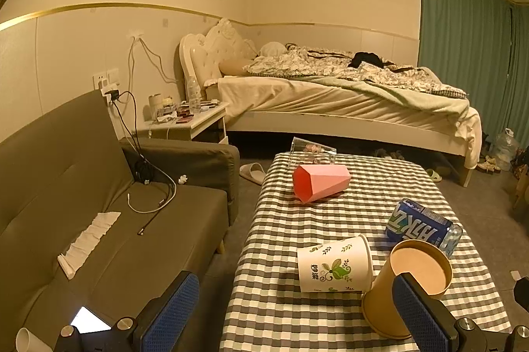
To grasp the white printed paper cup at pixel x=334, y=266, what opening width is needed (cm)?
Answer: 8.0 centimetres
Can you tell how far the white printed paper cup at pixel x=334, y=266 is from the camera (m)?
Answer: 0.250 metres
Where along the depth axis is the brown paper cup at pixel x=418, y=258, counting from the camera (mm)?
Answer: 228 millimetres
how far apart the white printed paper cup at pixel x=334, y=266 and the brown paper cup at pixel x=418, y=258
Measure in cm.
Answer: 9.3 centimetres
